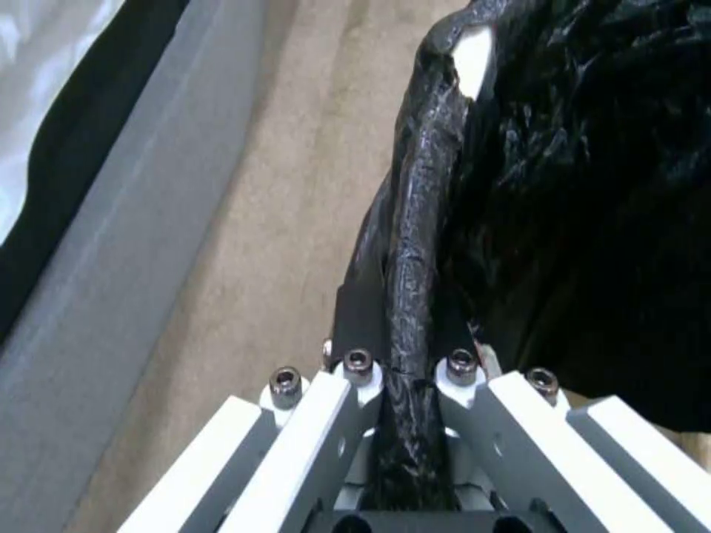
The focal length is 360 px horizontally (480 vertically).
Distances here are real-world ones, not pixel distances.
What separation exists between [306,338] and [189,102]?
0.280 meters

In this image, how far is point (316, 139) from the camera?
0.653m

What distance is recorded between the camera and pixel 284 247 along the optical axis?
561 mm

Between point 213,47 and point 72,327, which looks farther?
point 213,47

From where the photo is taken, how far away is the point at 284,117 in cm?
67.9

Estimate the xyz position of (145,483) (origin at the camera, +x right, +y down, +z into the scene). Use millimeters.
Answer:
(-256, 192, 433)

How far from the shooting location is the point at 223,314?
51.9cm

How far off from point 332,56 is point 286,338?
473mm

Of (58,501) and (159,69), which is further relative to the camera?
(159,69)

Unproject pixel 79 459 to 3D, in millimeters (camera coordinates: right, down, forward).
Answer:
(-315, 160, 405)

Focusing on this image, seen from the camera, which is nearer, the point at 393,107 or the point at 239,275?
the point at 239,275

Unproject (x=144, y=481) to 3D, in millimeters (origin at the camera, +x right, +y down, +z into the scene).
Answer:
(-259, 191, 434)

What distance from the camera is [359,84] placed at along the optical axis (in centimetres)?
71.0

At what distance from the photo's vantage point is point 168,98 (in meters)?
0.442

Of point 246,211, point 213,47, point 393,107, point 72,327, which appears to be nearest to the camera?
point 72,327

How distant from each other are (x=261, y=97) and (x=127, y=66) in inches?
12.96

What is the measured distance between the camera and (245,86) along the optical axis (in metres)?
0.633

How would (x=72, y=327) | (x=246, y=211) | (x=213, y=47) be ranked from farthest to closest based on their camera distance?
1. (x=246, y=211)
2. (x=213, y=47)
3. (x=72, y=327)

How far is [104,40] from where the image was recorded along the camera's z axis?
13.69 inches

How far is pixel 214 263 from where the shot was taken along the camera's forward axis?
1.819 ft

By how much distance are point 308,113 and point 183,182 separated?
0.897ft

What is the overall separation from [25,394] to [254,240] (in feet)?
1.001

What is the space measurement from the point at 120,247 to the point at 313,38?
0.545 m
